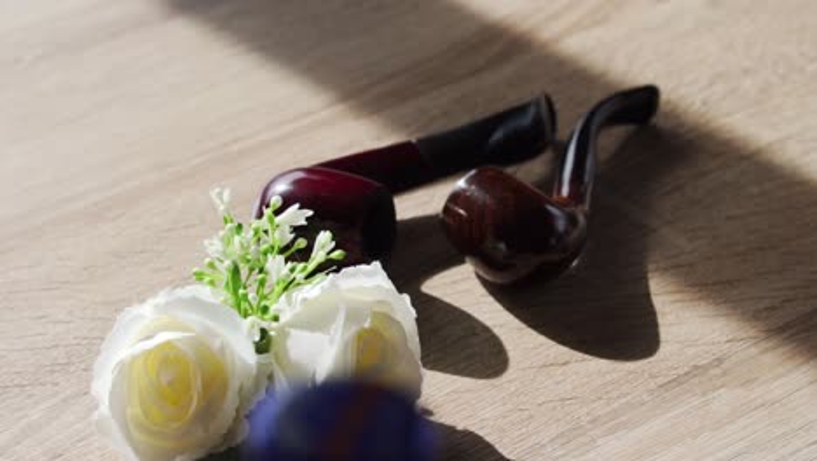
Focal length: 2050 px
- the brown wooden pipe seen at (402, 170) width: 4.1 cm
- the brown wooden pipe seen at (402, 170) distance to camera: 86.6 cm
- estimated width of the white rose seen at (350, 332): 4.7 cm
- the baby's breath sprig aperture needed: 4.9 cm
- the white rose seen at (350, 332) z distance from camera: 67.6 cm
